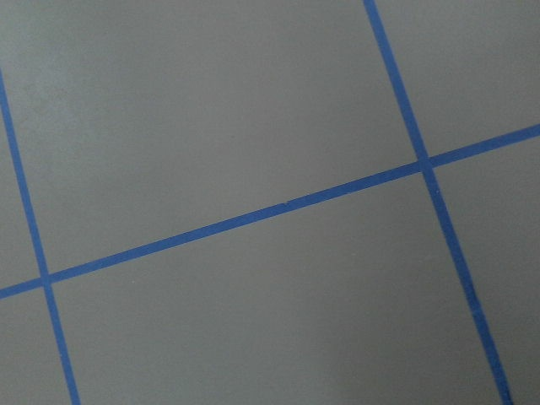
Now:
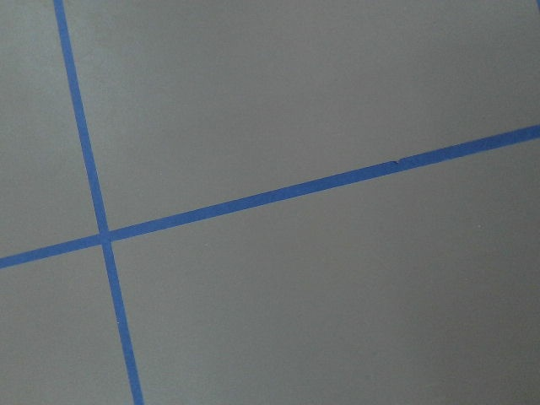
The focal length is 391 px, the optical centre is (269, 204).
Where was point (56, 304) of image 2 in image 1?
[5, 341]
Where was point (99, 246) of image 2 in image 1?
[41, 288]
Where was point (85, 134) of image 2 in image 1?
[25, 190]
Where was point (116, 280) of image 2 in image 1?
[57, 317]
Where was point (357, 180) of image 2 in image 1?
[255, 220]
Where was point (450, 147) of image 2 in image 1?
[328, 189]
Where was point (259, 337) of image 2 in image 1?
[181, 359]
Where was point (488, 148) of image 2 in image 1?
[357, 189]
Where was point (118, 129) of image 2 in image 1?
[53, 184]
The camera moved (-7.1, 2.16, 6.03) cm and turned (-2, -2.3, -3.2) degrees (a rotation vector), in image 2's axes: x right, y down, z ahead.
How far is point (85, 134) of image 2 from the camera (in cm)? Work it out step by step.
Match in image 1: (25, 190)
Lens distortion: small
Without the rotation = (25, 190) rotated by (2, 2.3, 3.2) degrees = (47, 164)
Parallax in x = 47 - 85 = -38 px
Pixels from centre = 47 - 269 = -222 px
Depth = (focal length · move right - pixels from centre · move ahead) / parallax = (391 · (-7.1) - (-222) · 6.03) / (-38) = (-2776.1 - (-1338.66)) / (-38) = -1437.44 / (-38) = 37.8 cm
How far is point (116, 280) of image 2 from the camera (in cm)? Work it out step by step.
Match in image 1: (57, 317)
Lens distortion: small
Without the rotation = (57, 317) rotated by (2, 2.3, 3.2) degrees = (73, 289)
Parallax in x = 73 - 116 = -43 px
Pixels from centre = 73 - 269 = -196 px
Depth = (focal length · move right - pixels from centre · move ahead) / parallax = (391 · (-7.1) - (-196) · 6.03) / (-43) = (-2776.1 - (-1181.88)) / (-43) = -1594.22 / (-43) = 37.1 cm
